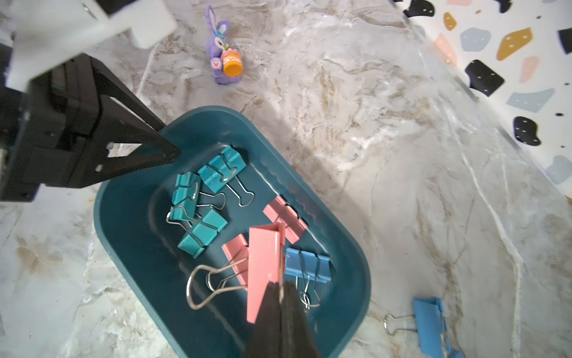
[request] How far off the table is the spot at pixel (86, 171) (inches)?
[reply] approximately 4.3 in
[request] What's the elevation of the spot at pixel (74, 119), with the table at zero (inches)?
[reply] approximately 5.6 in
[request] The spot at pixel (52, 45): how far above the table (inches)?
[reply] approximately 6.3 in
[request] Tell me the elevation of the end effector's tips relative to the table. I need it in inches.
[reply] approximately 5.9 in
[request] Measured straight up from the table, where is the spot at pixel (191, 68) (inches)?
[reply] approximately 0.0 in
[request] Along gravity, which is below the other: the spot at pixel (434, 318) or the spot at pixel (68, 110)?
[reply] the spot at pixel (434, 318)
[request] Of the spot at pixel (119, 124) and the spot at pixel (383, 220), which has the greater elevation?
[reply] the spot at pixel (119, 124)
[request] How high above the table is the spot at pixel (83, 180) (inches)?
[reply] approximately 4.2 in
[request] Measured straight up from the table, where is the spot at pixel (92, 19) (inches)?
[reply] approximately 6.5 in
